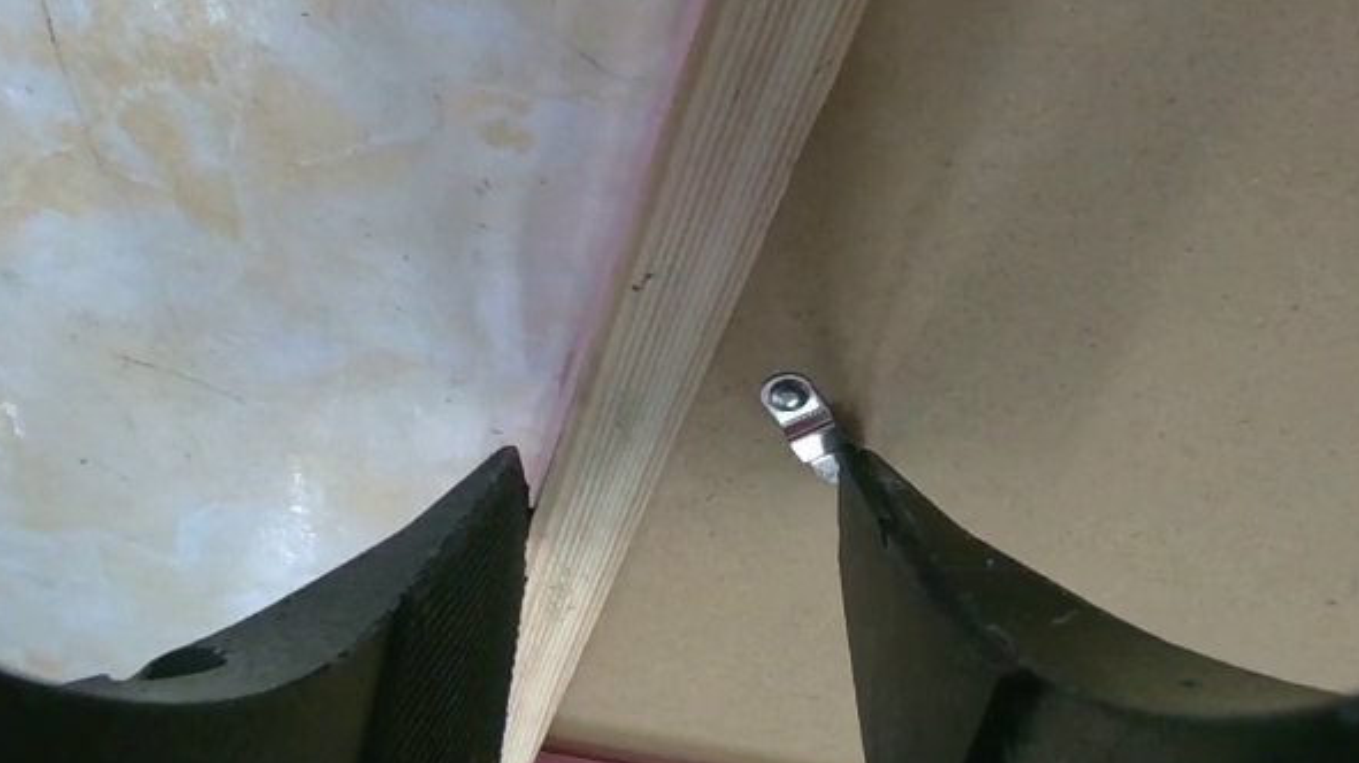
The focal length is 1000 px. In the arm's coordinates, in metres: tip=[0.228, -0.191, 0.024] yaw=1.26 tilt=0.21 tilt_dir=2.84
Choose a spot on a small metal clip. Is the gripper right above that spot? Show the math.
Small metal clip: pixel (787, 394)
Where the gripper would land: (685, 441)
Gap right in the image ≈ 0.015 m
Gap up in the image ≈ 0.009 m
Image right, in the arm's axes = (cos(yaw), sin(yaw)) = (cos(1.26), sin(1.26)) = (0.306, 0.952)
Image up, in the arm's axes = (-sin(yaw), cos(yaw)) = (-0.952, 0.306)
Move = gap right × image right + gap up × image up = 0.015 × (0.306, 0.952) + 0.009 × (-0.952, 0.306) = (-0.004, 0.017) m
New position = tip + move = (0.228, -0.191) + (-0.004, 0.017) = (0.224, -0.174) m
Distance to move = √((-0.004)² + 0.017²) = 0.017 m
Lined up (within 0.02 m)? 0.017 < 0.02, so yes
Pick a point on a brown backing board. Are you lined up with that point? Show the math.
Brown backing board: pixel (1201, 272)
Where the gripper would land: (685, 441)
Gap right in the image ≈ 0.069 m
Gap up in the image ≈ 0.034 m
Image right, in the arm's axes = (cos(yaw), sin(yaw)) = (cos(1.26), sin(1.26)) = (0.306, 0.952)
Image up, in the arm's axes = (-sin(yaw), cos(yaw)) = (-0.952, 0.306)
Move = gap right × image right + gap up × image up = 0.069 × (0.306, 0.952) + 0.034 × (-0.952, 0.306) = (-0.011, 0.076) m
New position = tip + move = (0.228, -0.191) + (-0.011, 0.076) = (0.217, -0.115) m
Distance to move = √((-0.011)² + 0.076²) = 0.077 m
Lined up (within 0.02 m)? 0.077 ≥ 0.02, so no
